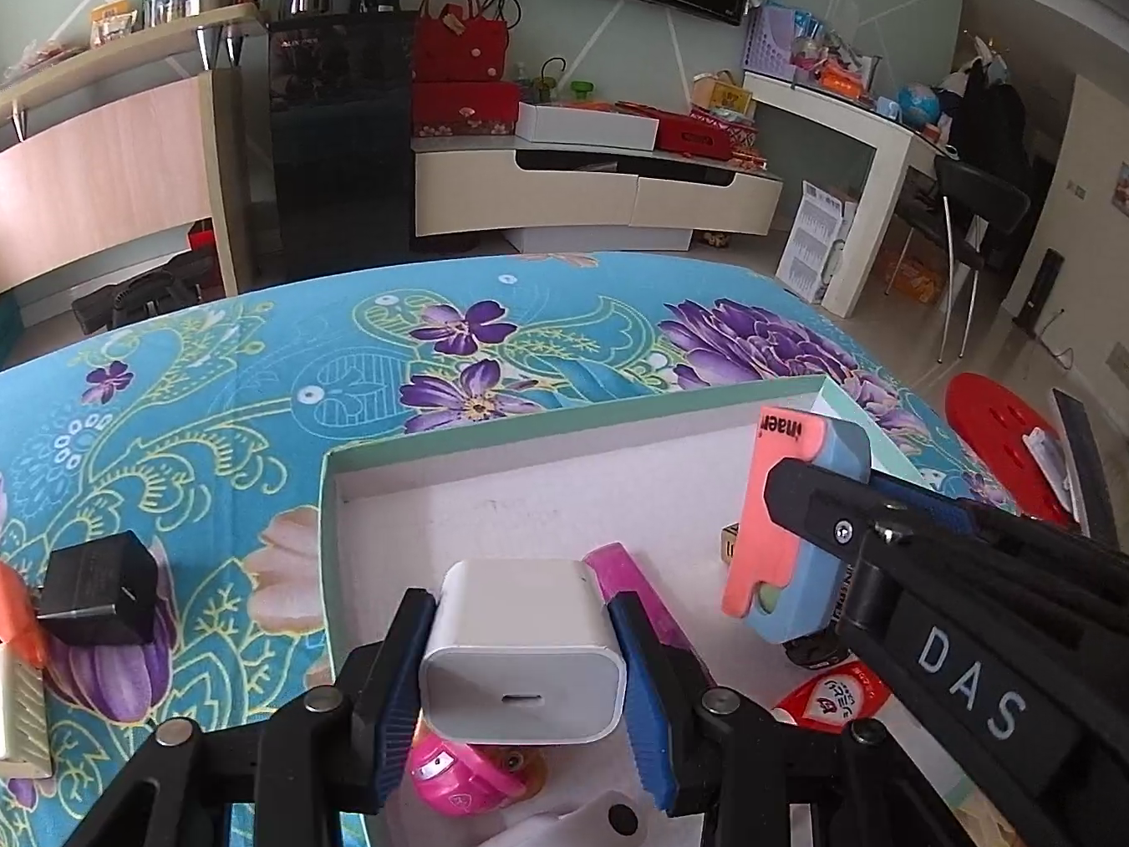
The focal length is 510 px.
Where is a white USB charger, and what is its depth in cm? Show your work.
Location: (524, 650)
Edge pixels: (424, 652), (619, 652)
Span in the image = 619 - 424 = 195 px
Real span: about 3.8 cm
Depth = focal length * real span / span in the image = 510 * 3.8 / 195 = 9.9 cm
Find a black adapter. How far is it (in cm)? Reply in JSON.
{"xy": [99, 589], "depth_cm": 14.8}
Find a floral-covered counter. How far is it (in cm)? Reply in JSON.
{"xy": [214, 379], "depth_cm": 26.6}
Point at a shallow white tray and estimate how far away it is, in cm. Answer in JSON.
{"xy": [422, 463], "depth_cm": 22.0}
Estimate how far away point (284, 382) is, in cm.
27.0
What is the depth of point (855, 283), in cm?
136.9
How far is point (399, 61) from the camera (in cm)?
82.6
